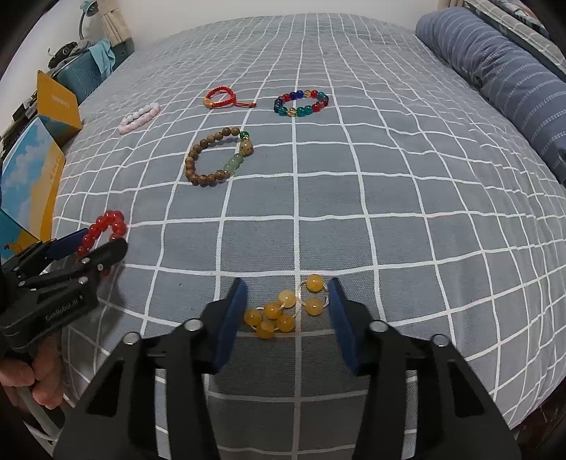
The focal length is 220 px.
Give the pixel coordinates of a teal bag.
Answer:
[88, 67]

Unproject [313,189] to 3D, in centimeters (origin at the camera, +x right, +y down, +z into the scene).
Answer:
(1.8, -2.9, 15.1)

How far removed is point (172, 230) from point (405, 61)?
667mm

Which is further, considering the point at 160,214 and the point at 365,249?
the point at 160,214

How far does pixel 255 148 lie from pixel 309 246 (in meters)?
0.100

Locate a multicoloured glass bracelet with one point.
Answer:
[301, 103]

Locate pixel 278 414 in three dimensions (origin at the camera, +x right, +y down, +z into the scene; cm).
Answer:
(-0.5, 9.3, 8.1)

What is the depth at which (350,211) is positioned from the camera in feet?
0.465

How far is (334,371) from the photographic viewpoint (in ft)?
0.305

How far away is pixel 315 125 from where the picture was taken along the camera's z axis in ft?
0.629

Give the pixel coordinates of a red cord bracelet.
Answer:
[221,97]

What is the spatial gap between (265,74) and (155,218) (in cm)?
30.2

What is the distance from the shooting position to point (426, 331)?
10.0 cm

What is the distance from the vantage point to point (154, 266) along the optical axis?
0.131 metres

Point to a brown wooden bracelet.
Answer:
(212, 159)

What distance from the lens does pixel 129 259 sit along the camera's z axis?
135 mm

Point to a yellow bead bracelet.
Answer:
(281, 316)

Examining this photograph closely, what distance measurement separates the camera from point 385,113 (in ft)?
0.682

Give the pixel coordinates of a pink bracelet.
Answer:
(140,117)

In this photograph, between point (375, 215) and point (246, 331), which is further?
point (375, 215)

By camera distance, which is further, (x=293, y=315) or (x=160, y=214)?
(x=160, y=214)

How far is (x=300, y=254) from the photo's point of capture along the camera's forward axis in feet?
0.424

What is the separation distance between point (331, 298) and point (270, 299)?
0.034 metres
